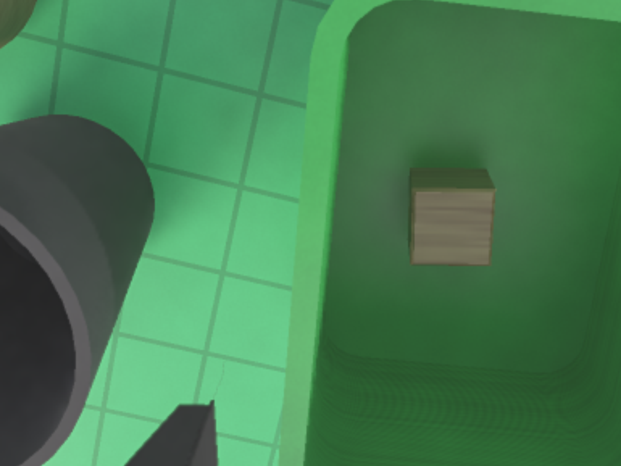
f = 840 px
camera to pixel (549, 194) distance pls
I need it in millimetres. Answer: about 250 mm
So how far away from us is the bin located at (583, 239) in this picture (millimetres)? Answer: about 254 mm
Please give distance of the block located at (450, 216) from pixel (126, 54). I need it in millimetres. Answer: about 105 mm
Could you check if pixel (504, 458) is closer to the camera than 600 mm? Answer yes or no. Answer: yes
Please compare pixel (126, 421) and pixel (586, 439) and say which is nearer to the camera. Answer: pixel (586, 439)
Depth to the block located at (450, 216), please. I need it in millimetres. Answer: about 231 mm
Relative to the camera, is pixel (116, 307) farther off than pixel (126, 54)? Answer yes or no. Answer: no
Range to pixel (244, 197) (millimetres)? Answer: about 261 mm
